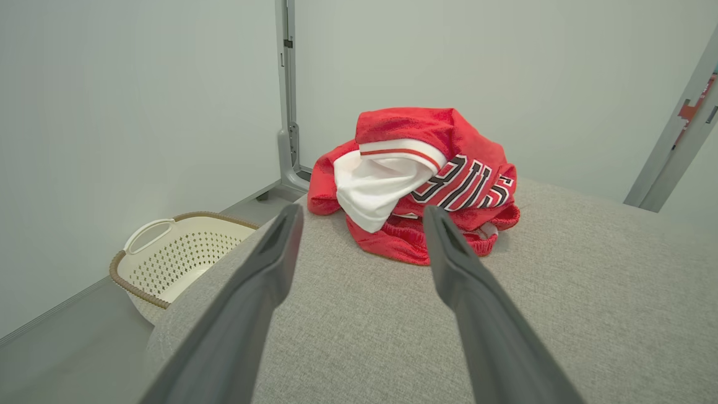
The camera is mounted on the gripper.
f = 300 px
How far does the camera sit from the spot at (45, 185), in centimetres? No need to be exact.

46 cm.

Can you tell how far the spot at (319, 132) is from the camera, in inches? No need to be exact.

39 in.

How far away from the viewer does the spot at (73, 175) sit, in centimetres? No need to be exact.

49 cm.

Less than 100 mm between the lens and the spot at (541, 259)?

No.

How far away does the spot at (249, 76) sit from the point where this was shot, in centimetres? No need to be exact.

76 cm.

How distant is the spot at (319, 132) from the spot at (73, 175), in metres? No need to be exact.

0.65 m.

